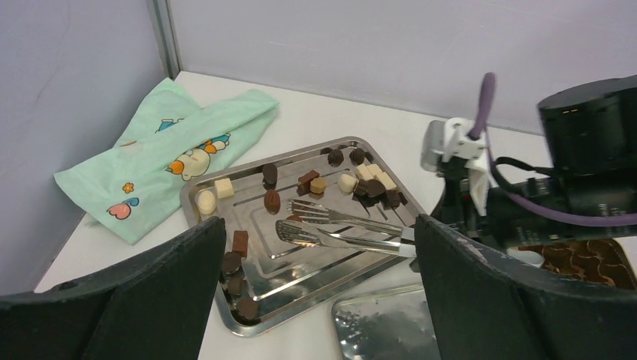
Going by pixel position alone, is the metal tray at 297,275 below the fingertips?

yes

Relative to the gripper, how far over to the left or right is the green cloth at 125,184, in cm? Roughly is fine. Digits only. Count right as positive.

-28

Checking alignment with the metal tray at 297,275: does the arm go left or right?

left

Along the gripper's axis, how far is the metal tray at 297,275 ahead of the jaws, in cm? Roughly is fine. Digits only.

10

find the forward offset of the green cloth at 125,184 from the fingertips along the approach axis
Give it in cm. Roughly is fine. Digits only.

21

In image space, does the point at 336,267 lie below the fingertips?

yes

